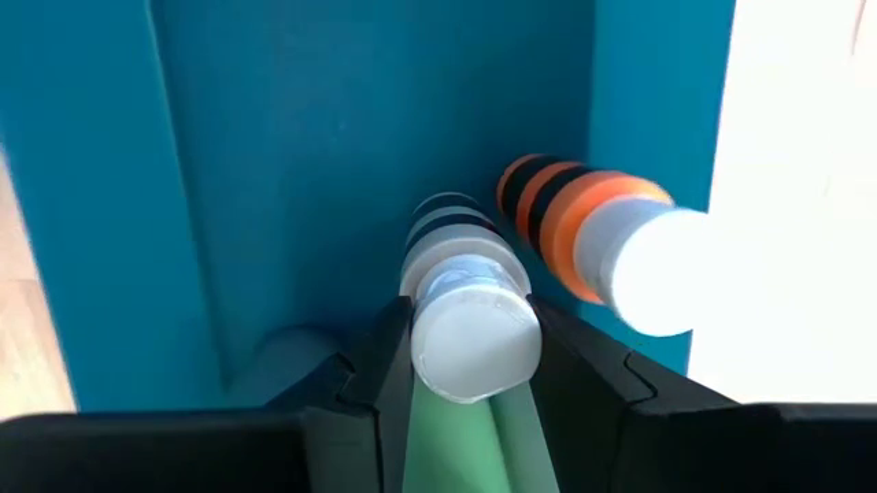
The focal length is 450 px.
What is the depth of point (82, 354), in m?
0.130
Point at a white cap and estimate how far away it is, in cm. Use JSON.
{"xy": [476, 334], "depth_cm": 8.9}
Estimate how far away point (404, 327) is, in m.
0.086
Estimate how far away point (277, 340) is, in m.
0.193
